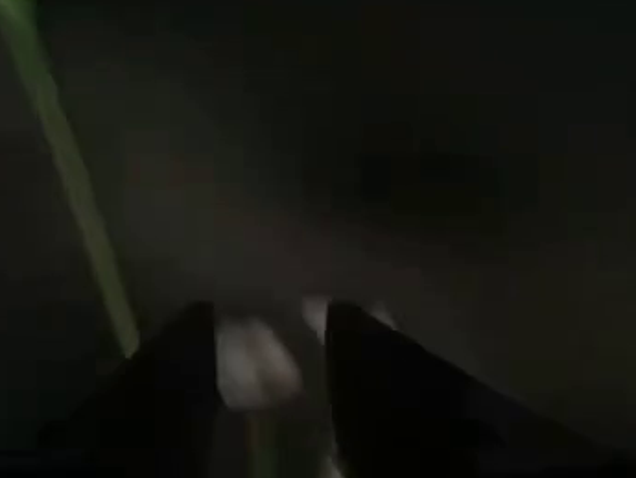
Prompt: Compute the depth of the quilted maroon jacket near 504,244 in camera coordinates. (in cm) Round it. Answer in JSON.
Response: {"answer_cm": null}

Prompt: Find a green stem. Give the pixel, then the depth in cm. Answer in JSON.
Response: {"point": [58, 128], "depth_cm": 25}

